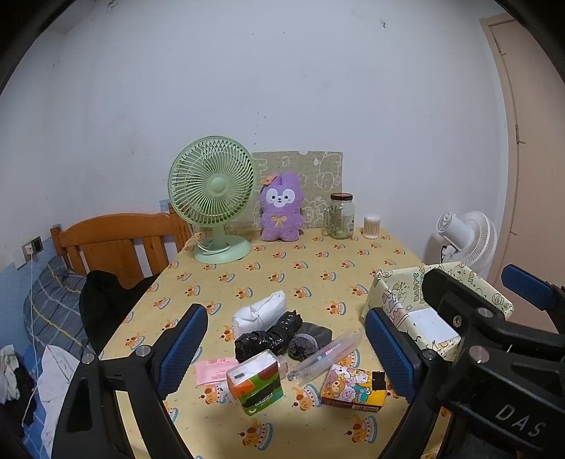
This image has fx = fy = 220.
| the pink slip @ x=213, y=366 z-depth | 252 mm |
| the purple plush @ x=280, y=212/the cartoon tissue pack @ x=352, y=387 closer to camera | the cartoon tissue pack |
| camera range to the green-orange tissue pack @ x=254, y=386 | 181 mm |
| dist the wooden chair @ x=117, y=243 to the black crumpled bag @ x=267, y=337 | 864 mm |
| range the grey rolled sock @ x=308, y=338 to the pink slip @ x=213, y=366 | 135 mm |
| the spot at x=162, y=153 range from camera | 647 mm |
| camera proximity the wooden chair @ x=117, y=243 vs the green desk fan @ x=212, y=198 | the green desk fan |
